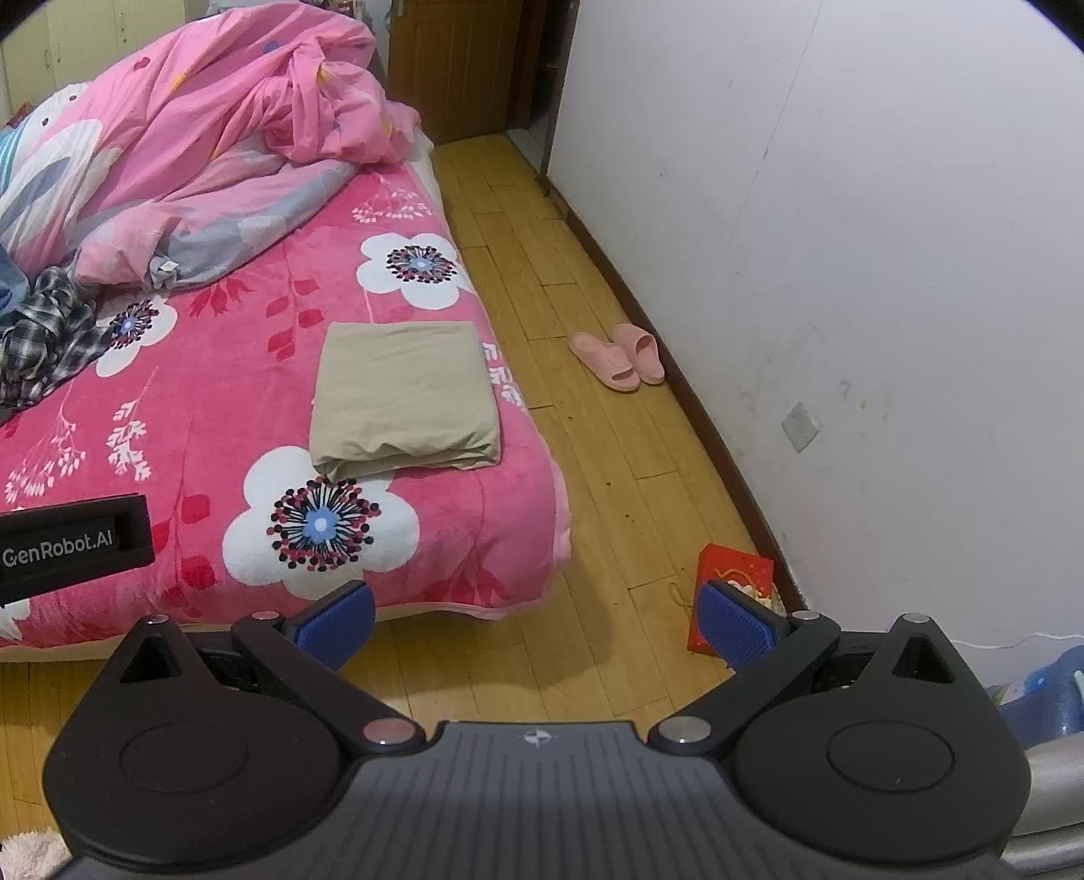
Is the red packet at pixel (720, 563) lost if only the left half of the frame is kept?
Answer:
yes
Which side of centre would the red packet at pixel (720, 563) appear on in a copy of this photo wrongly mirrored left-to-right twice, left or right?
Answer:
right
